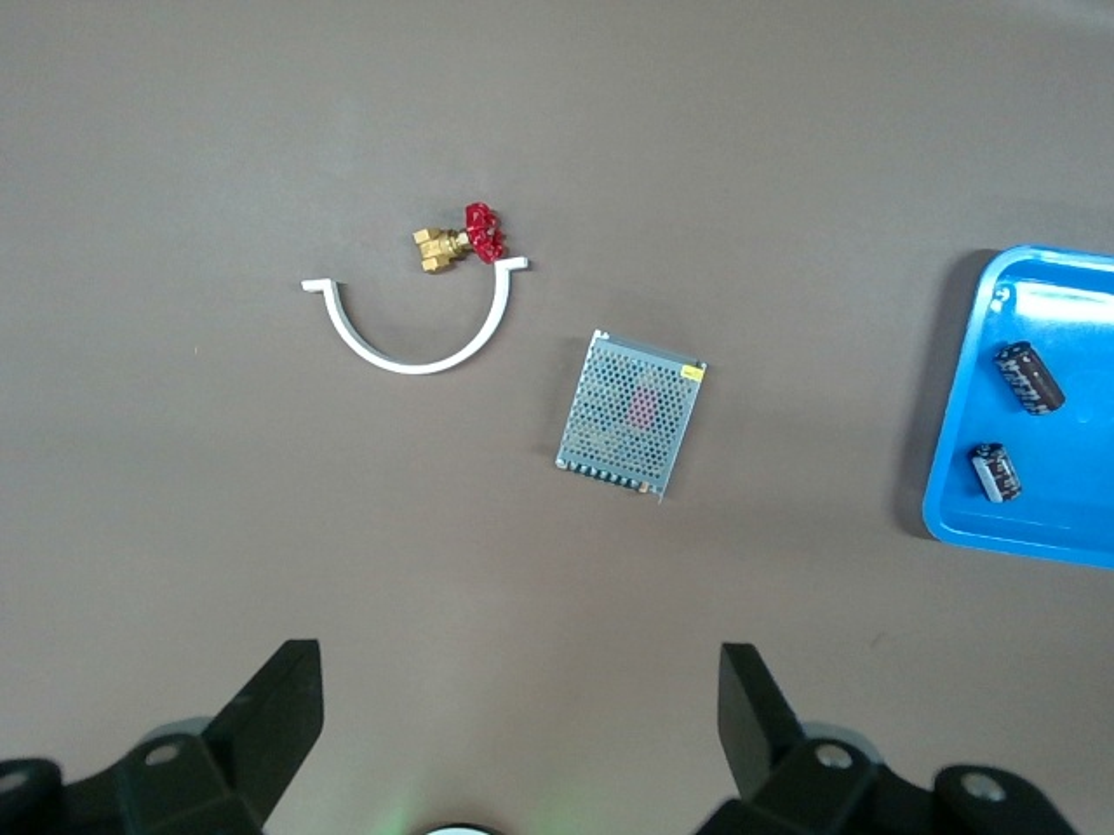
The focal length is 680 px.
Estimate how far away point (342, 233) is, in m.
0.603
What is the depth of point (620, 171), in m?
0.584
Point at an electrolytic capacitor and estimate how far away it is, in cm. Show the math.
Pixel: (1019, 364)
Edge pixels: (1008, 347), (1051, 410)
Span in the image = sqrt((1051 - 1008)^2 + (410 - 347)^2) = 76 px
True span: about 6.5 cm
Distance from the camera = focal length * true span / span in the image = 680 * 6.5 / 76 = 58.2 cm
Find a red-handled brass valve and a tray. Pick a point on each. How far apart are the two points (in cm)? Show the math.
Red-handled brass valve: pixel (481, 235), depth: about 55.6 cm
Tray: pixel (1046, 296), depth: about 58.3 cm
Difference in the image plane: about 49.2 cm
Depth difference = 58.3 - 55.6 = 2.7 cm
Total distance = sqrt(difference in the image plane^2 + depth difference^2) = sqrt(49.2^2 + 2.7^2) = 49.3 cm
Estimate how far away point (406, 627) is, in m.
0.665
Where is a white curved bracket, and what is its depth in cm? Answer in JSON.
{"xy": [322, 286], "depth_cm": 58.8}
